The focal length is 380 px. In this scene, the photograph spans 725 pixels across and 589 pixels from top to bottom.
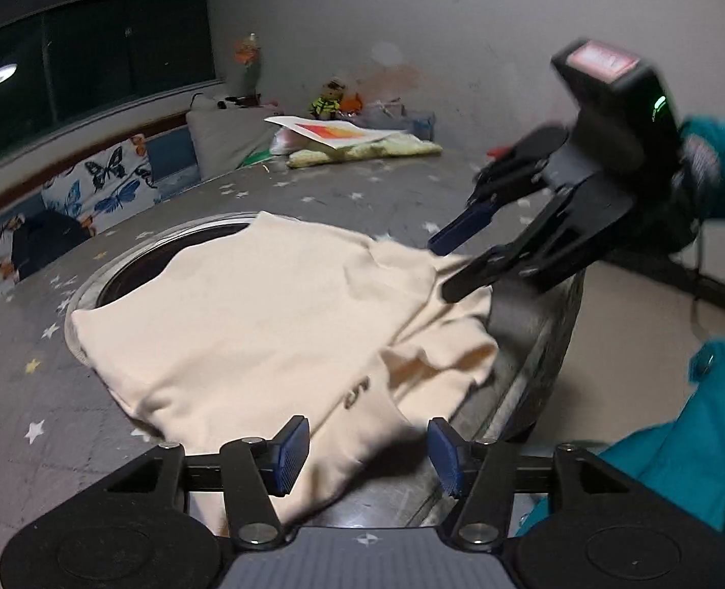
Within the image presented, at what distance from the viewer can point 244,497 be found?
7.0cm

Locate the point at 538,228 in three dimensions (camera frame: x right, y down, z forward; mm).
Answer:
(103, -41, 204)

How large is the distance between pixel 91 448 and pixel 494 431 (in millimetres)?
265

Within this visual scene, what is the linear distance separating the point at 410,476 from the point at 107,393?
23.1 centimetres

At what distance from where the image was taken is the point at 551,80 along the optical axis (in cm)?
141.6

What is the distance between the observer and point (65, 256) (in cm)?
51.1

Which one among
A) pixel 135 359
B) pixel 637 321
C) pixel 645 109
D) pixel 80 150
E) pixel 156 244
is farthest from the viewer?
pixel 80 150

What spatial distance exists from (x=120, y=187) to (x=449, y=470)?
1.991 meters

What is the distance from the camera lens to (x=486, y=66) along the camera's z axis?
61.72 inches

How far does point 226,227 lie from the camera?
494 mm

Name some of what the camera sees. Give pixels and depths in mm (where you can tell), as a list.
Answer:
- grey star-patterned table (20,392)
- yellow cloth (387,149): 725 mm
- cream garment (264,321): 289 mm

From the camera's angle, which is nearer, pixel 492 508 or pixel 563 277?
pixel 492 508

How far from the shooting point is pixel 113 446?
0.195 m

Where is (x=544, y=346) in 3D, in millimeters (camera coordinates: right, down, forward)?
(138, 37, 262)

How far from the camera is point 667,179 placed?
16.3cm

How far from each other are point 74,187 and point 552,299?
197.8 cm

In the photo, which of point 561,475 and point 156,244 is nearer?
point 561,475

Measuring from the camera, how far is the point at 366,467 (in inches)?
7.22
